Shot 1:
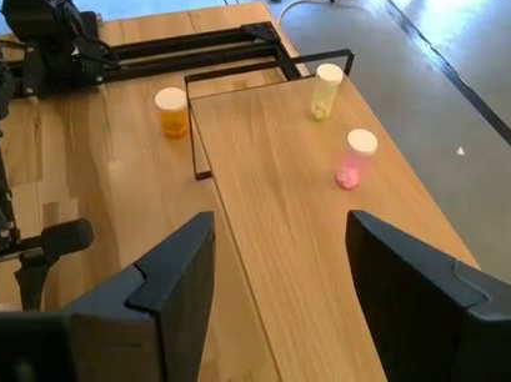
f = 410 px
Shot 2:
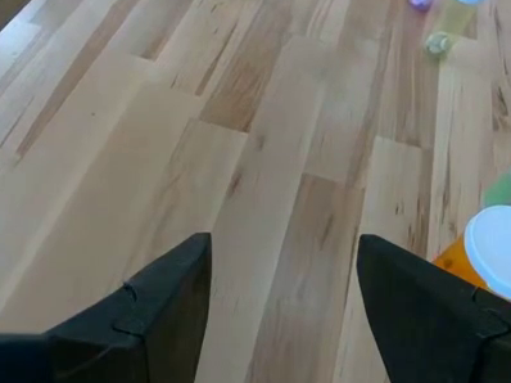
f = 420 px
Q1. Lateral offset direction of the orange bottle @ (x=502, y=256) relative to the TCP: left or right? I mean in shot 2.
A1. Right

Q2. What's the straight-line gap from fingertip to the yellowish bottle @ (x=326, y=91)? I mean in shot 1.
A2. 330 mm

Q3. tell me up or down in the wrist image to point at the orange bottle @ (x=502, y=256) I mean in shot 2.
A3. Down

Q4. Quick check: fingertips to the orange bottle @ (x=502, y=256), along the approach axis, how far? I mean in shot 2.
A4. 69 mm

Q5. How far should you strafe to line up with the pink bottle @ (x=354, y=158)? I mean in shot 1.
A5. 80 mm to the right

